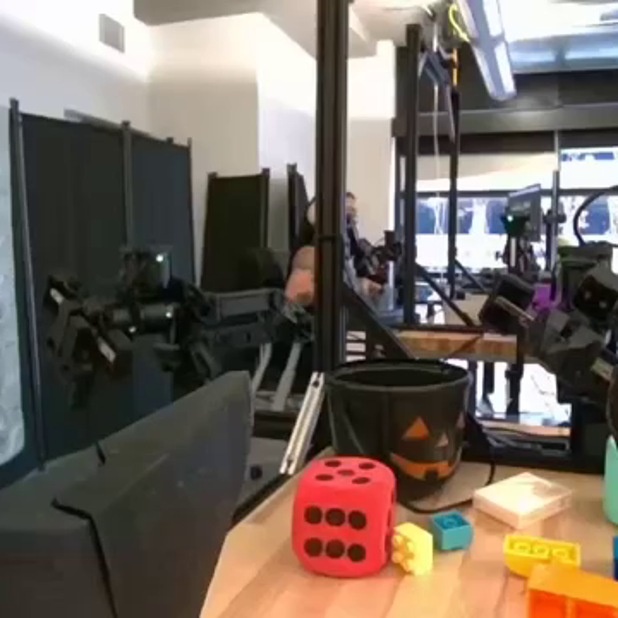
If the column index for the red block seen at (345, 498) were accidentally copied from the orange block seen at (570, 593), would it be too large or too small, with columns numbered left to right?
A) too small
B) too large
B)
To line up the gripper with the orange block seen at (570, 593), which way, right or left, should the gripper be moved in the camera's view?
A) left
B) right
B)
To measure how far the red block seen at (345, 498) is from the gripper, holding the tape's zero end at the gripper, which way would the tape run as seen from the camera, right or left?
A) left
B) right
A)
